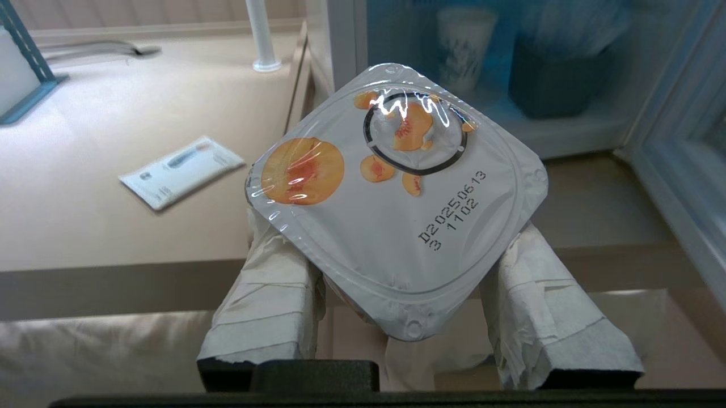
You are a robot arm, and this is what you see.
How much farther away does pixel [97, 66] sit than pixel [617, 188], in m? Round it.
0.33 m

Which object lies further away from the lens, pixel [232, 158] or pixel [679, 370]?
pixel [679, 370]

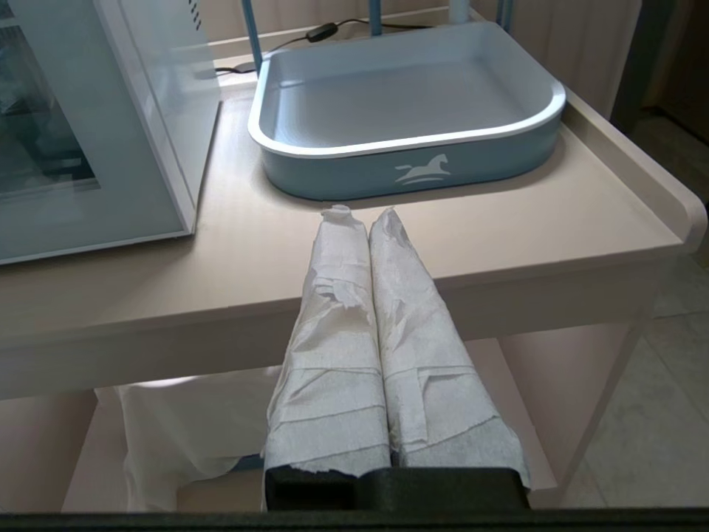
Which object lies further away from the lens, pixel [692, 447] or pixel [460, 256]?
pixel [692, 447]

